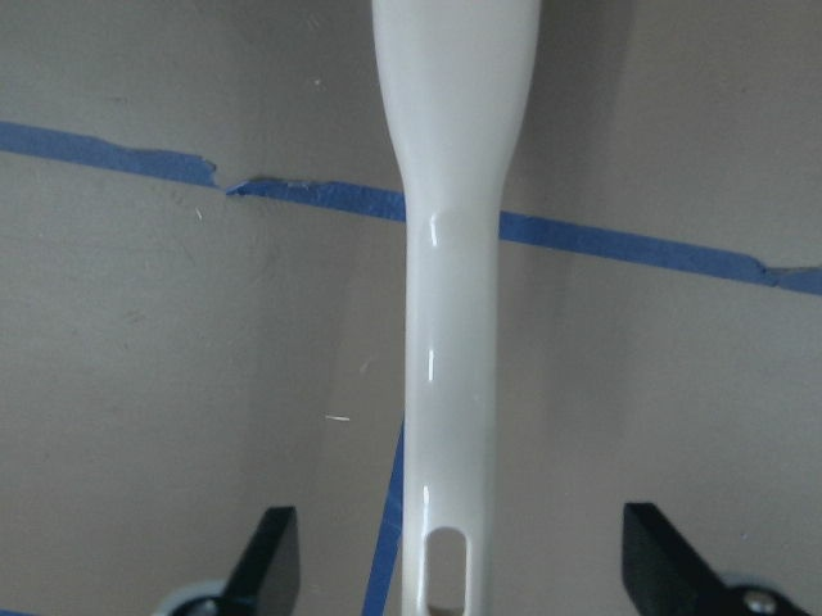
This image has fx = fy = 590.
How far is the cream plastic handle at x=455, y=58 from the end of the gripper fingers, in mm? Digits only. 118
